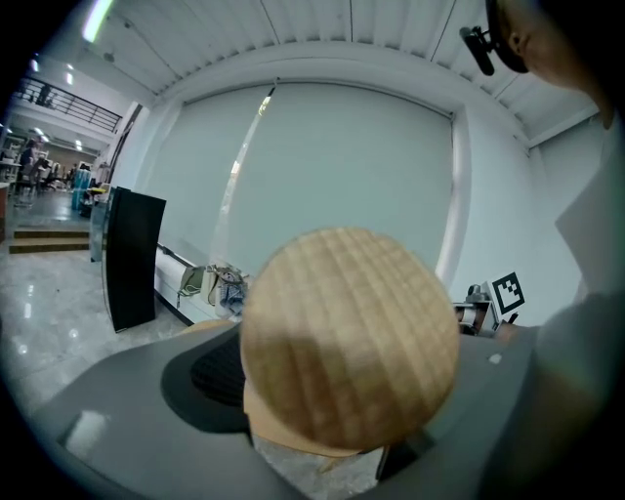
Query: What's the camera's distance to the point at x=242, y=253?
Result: 115.1 centimetres.
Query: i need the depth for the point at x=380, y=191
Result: 95.3 centimetres.
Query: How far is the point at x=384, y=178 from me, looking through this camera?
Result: 94.4 centimetres.
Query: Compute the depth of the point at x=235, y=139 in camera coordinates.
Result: 114.3 centimetres.
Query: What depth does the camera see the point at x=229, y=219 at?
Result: 116.6 centimetres.
